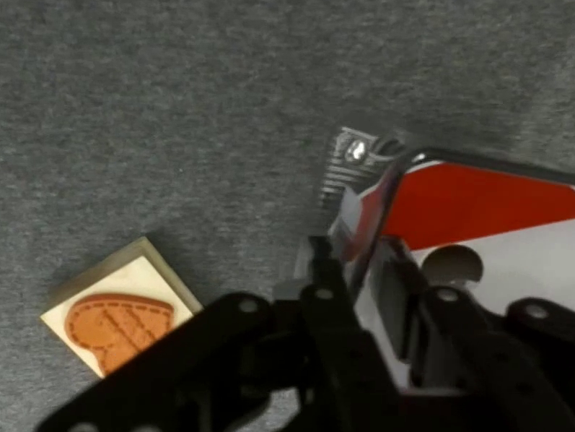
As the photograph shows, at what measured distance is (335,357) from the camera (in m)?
0.096

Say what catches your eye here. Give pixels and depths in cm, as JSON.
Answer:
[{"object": "red-and-white ribbon spool", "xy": [498, 196], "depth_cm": 16.6}]

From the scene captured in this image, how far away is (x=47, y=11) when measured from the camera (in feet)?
0.583

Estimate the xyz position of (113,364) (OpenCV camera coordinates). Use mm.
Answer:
(-73, 62, 219)

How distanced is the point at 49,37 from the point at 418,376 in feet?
0.531

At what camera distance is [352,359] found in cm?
9.6

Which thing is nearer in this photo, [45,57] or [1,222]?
[45,57]

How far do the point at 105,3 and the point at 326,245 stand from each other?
0.112 meters

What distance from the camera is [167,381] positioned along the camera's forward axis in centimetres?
9.4

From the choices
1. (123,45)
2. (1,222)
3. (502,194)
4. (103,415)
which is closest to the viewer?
(103,415)

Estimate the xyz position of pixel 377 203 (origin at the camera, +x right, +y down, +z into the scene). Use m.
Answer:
(0.028, -0.004, 0.168)

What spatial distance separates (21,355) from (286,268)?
0.128 metres

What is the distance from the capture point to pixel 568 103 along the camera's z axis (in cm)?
22.8

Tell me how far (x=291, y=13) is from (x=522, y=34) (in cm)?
9.2

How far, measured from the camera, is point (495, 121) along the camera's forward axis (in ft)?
0.741

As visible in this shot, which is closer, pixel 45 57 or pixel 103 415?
pixel 103 415

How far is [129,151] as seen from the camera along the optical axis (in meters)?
0.204

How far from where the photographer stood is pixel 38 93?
18.9 cm
